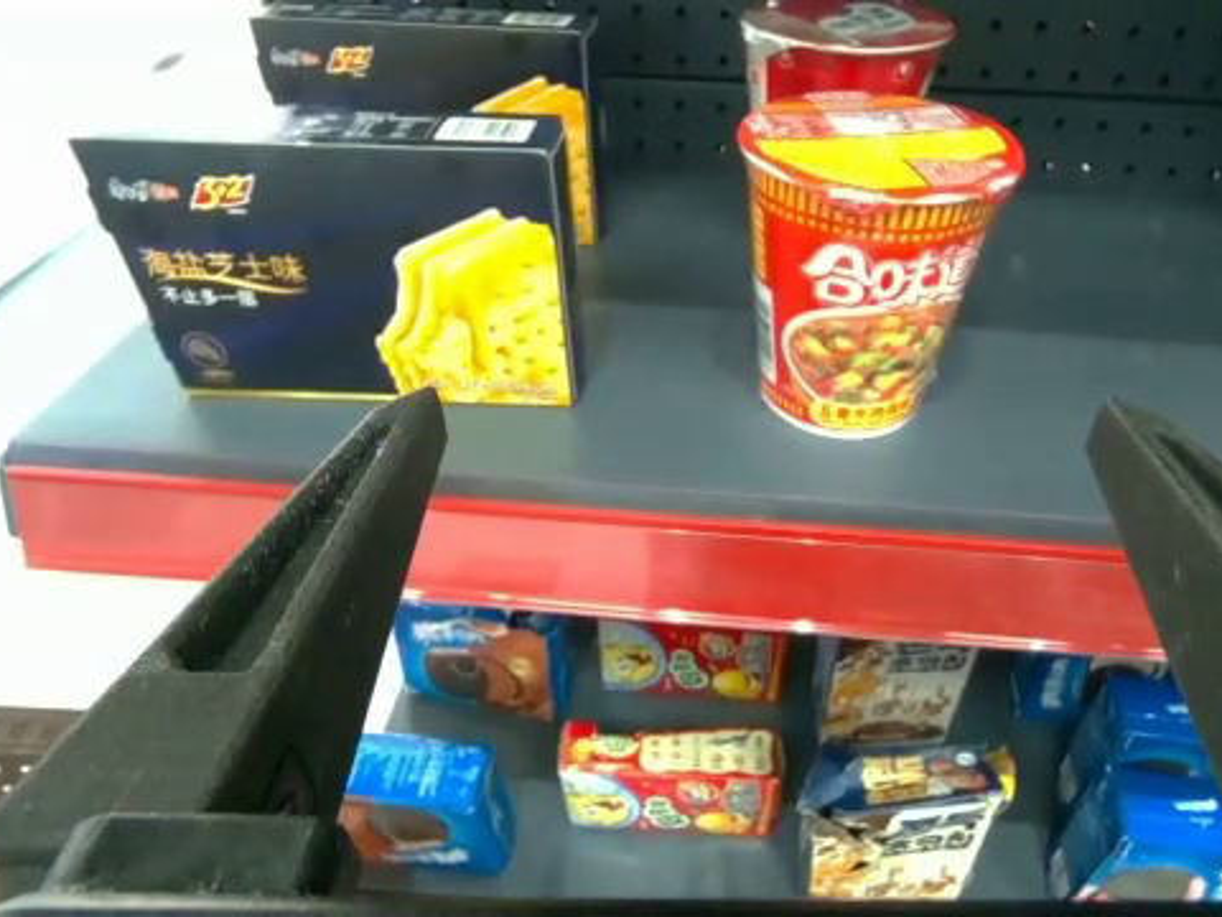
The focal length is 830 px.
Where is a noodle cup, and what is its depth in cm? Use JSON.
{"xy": [877, 255], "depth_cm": 25.0}
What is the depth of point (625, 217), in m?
0.436
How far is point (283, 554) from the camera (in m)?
0.092
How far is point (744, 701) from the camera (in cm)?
66.7
